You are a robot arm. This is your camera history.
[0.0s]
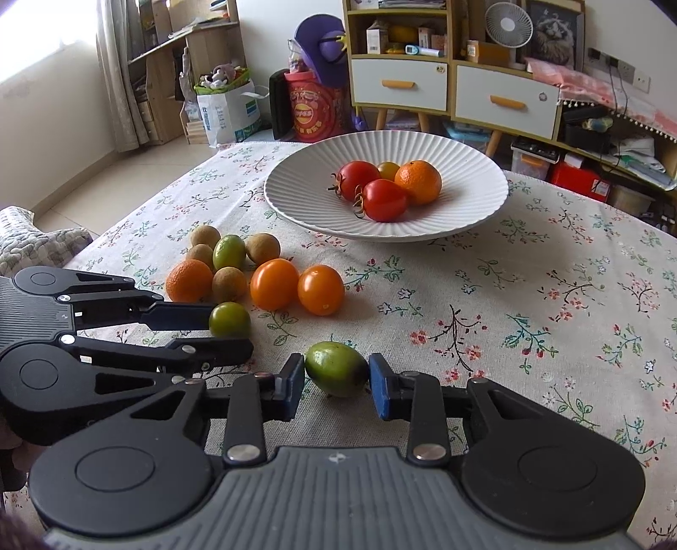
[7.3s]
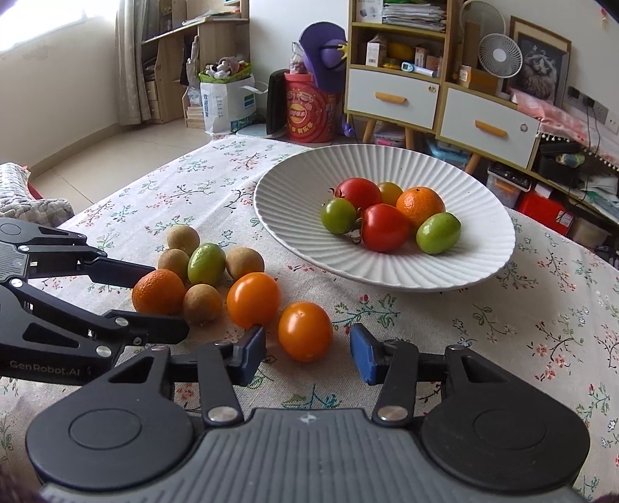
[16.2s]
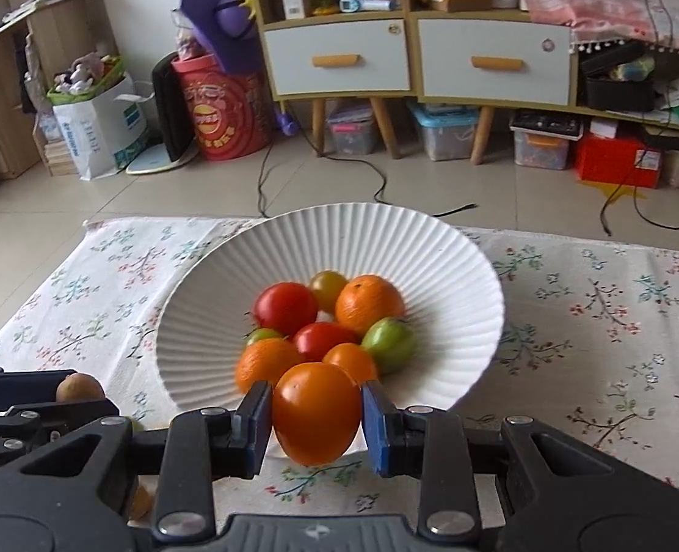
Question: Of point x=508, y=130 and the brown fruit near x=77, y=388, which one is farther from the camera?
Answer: Between point x=508, y=130 and the brown fruit near x=77, y=388, the one that lies farther from the camera is point x=508, y=130.

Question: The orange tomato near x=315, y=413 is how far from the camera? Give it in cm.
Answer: The depth of the orange tomato near x=315, y=413 is 12.7 centimeters.

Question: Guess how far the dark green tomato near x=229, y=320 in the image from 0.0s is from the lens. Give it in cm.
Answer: The camera sees the dark green tomato near x=229, y=320 in the image from 0.0s at a depth of 17.9 centimeters.

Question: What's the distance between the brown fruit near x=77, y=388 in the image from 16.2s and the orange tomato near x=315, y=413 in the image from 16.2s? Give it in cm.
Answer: Between the brown fruit near x=77, y=388 in the image from 16.2s and the orange tomato near x=315, y=413 in the image from 16.2s, the distance is 11.8 centimeters.

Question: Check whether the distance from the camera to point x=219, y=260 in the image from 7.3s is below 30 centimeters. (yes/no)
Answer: Yes.

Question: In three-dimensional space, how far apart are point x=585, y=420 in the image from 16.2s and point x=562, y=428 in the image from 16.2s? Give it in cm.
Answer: As the crow flies, point x=585, y=420 in the image from 16.2s to point x=562, y=428 in the image from 16.2s is 1.7 centimeters.

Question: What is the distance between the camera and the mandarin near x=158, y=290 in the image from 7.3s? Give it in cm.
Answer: Measured from the camera, the mandarin near x=158, y=290 in the image from 7.3s is 15.6 centimeters away.

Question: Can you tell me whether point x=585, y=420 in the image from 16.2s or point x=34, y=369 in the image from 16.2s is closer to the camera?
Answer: Looking at point x=585, y=420 in the image from 16.2s and point x=34, y=369 in the image from 16.2s, what sits nearer the lens is point x=585, y=420 in the image from 16.2s.

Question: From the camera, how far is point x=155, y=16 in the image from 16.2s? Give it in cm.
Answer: The image puts point x=155, y=16 in the image from 16.2s at a depth of 131.0 centimeters.

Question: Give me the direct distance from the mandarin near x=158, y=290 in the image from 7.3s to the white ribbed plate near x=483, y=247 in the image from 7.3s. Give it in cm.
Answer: The Euclidean distance from the mandarin near x=158, y=290 in the image from 7.3s to the white ribbed plate near x=483, y=247 in the image from 7.3s measures 21.7 centimeters.

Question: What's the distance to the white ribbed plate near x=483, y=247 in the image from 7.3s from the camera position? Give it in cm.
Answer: The white ribbed plate near x=483, y=247 in the image from 7.3s lies at roughly 17.8 centimeters from the camera.

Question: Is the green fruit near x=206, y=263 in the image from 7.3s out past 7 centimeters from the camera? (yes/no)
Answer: Yes.

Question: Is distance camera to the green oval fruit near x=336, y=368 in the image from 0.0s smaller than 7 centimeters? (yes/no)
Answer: No.

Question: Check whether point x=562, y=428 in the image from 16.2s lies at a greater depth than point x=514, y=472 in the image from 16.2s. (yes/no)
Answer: Yes.

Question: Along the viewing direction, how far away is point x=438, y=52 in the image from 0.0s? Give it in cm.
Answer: Point x=438, y=52 in the image from 0.0s is at a depth of 79.7 centimeters.

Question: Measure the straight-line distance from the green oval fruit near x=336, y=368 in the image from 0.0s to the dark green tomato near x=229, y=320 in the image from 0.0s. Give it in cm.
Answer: The segment joining the green oval fruit near x=336, y=368 in the image from 0.0s and the dark green tomato near x=229, y=320 in the image from 0.0s has a length of 7.8 centimeters.

